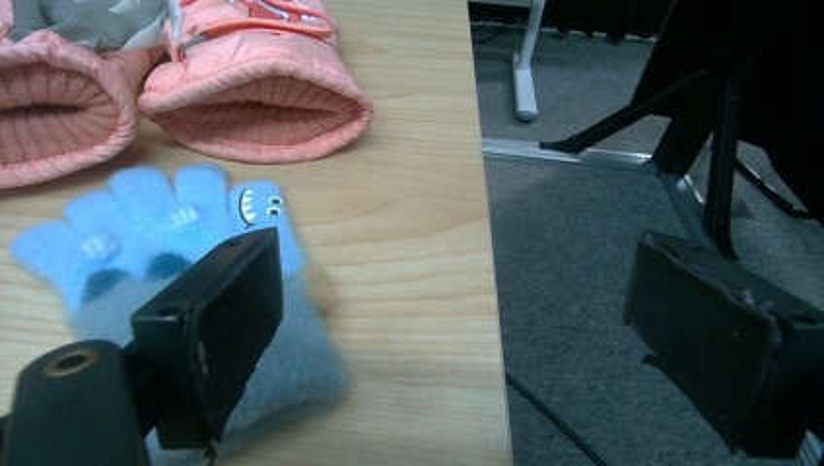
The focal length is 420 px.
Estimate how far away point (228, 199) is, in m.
0.168
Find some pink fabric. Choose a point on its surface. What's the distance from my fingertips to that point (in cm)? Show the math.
Where the fingertips would meet: at (444, 257), depth ≈ 11.2 cm
Pink fabric: at (255, 98), depth ≈ 17.8 cm
Ahead = object depth − fingertip depth = 17.8 − 11.2 = 6.6 cm
Right of the fingertips ≈ -7.5 cm
Down from the fingertips ≈ -6.4 cm
Straight-line distance = √(ahead² + right² + down²) = √(6.6² + (-7.5)² + (-6.4)²) = 11.9 cm
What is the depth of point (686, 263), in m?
0.077
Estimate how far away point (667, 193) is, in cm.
119.3
